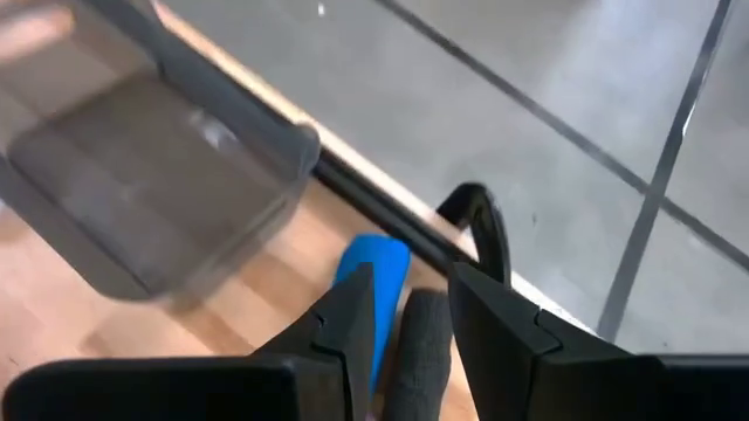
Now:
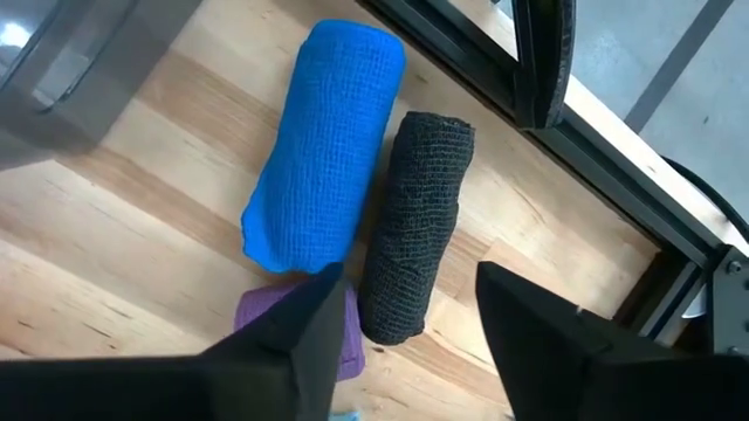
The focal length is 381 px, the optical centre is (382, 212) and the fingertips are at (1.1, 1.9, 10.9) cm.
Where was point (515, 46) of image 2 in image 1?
[475, 255]
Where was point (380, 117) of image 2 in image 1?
[396, 290]
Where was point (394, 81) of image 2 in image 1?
[403, 269]
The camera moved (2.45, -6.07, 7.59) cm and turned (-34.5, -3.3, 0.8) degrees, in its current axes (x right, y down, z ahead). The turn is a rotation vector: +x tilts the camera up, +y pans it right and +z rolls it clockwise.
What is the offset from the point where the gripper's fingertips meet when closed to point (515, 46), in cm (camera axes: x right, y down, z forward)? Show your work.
Same point in image 1: (475, 255)
Lens distortion: small
With the camera's turn undone = (475, 255) rotated by (34.5, 3.3, -0.8) degrees = (512, 6)
Parallax in y = 6 - 46 = -40 px
Pixels from centre = 6 - 212 = -206 px
Depth = (focal length * move down - pixels from centre * move ahead) / parallax = (381 * (-6.07) - (-206) * 7.59) / (-40) = (-2312.67 - (-1563.54)) / (-40) = -749.13 / (-40) = 18.7 cm
Right of the camera = (x - centre x) * depth / focal length = (515 - 382) * 18.7 / 381 = 6.5 cm
Down from the camera = (y - centre y) * depth / focal length = (46 - 212) * 18.7 / 381 = -8.1 cm
From the fingertips = (right, down, depth) - fingertips = (6.5, -8.1, 18.7) - (1.1, 1.9, 10.9) = (5.4, -10.0, 7.8) cm
Between the fingers? no
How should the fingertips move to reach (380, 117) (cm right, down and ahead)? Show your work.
Same point in image 1: (396, 290)
Lens distortion: small
With the camera's turn undone = (396, 290) rotated by (34.5, 3.3, -0.8) degrees = (420, 50)
Parallax in y = 50 - 117 = -67 px
Pixels from centre = 50 - 212 = -162 px
Depth = (focal length * move down - pixels from centre * move ahead) / parallax = (381 * (-6.07) - (-162) * 7.59) / (-67) = (-2312.67 - (-1229.58)) / (-67) = -1083.09 / (-67) = 16.2 cm
Right of the camera = (x - centre x) * depth / focal length = (380 - 382) * 16.2 / 381 = -0.1 cm
Down from the camera = (y - centre y) * depth / focal length = (117 - 212) * 16.2 / 381 = -4.0 cm
From the fingertips = (right, down, depth) - fingertips = (-0.1, -4.0, 16.2) - (1.1, 1.9, 10.9) = (-1.2, -5.9, 5.3) cm
Between the fingers? no
